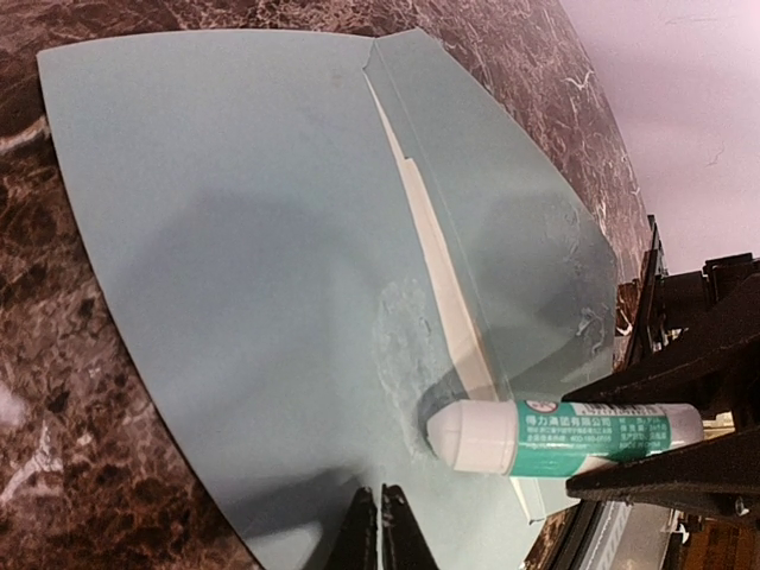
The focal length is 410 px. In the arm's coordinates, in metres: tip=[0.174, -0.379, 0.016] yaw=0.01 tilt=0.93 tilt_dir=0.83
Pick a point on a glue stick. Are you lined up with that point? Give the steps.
Glue stick: at (513, 438)
Spot straight below the gripper: (366, 498)
Gap right in the image ≈ 0.030 m
Gap up in the image ≈ 0.014 m
Image right, in the arm's axes = (cos(yaw), sin(yaw)) = (cos(0.01), sin(0.01)) = (1.000, 0.010)
Image up, in the arm's axes = (-sin(yaw), cos(yaw)) = (-0.010, 1.000)
Move = gap right * image right + gap up * image up = 0.030 * (1.000, 0.010) + 0.014 * (-0.010, 1.000) = (0.030, 0.014) m
Target = tip + move = (0.174, -0.379) + (0.030, 0.014) = (0.204, -0.365) m
Length of the move = sqrt(0.030^2 + 0.014^2) = 0.033 m
Lined up (within 0.02 m)? 0.033 >= 0.02, so no
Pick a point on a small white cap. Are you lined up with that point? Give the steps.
Small white cap: at (470, 434)
Spot straight below the gripper: (366, 498)
Gap right in the image ≈ 0.023 m
Gap up in the image ≈ 0.016 m
Image right, in the arm's axes = (cos(yaw), sin(yaw)) = (cos(0.01), sin(0.01)) = (1.000, 0.010)
Image up, in the arm's axes = (-sin(yaw), cos(yaw)) = (-0.010, 1.000)
Move = gap right * image right + gap up * image up = 0.023 * (1.000, 0.010) + 0.016 * (-0.010, 1.000) = (0.023, 0.016) m
Target = tip + move = (0.174, -0.379) + (0.023, 0.016) = (0.197, -0.363) m
Length of the move = sqrt(0.023^2 + 0.016^2) = 0.028 m
Lined up (within 0.02 m)? 0.028 >= 0.02, so no
